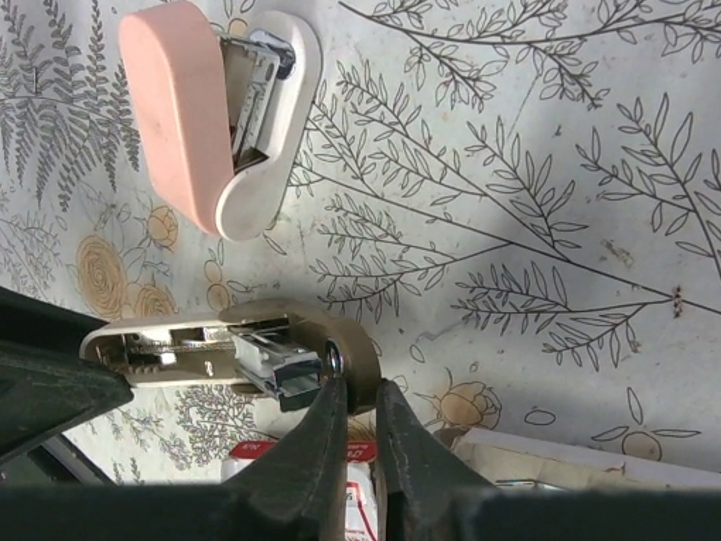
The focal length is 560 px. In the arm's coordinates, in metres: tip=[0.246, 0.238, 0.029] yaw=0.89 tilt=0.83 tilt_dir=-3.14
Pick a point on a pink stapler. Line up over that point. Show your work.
Pink stapler: at (221, 100)
Spot straight below the gripper: (362, 394)
Offset right in the picture ≈ -0.036 m
Offset up in the picture ≈ 0.076 m
Picture right, in the arm's axes = (cos(yaw), sin(yaw)) = (cos(0.89), sin(0.89)) = (0.629, 0.777)
Picture up, in the arm's axes = (-sin(yaw), cos(yaw)) = (-0.777, 0.629)
Move = offset right × picture right + offset up × picture up = -0.036 × (0.629, 0.777) + 0.076 × (-0.777, 0.629) = (-0.082, 0.020) m
Target = tip + move = (0.246, 0.238) + (-0.082, 0.020) = (0.164, 0.258) m
Distance to move = √((-0.082)² + 0.020²) = 0.084 m
Lined up already (within 0.02 m)? 0.084 ≥ 0.02, so no
